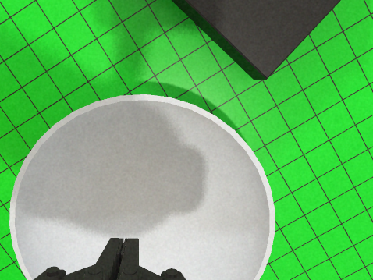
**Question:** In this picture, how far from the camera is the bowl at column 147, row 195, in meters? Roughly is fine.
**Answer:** 0.24 m

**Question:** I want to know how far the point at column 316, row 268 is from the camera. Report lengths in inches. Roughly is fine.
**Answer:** 10 in

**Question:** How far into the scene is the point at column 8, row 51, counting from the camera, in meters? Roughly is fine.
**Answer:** 0.22 m

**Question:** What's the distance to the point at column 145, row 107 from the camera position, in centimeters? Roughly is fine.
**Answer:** 20 cm

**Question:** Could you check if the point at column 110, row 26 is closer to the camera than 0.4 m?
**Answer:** Yes

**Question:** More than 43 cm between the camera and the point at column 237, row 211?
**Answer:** No

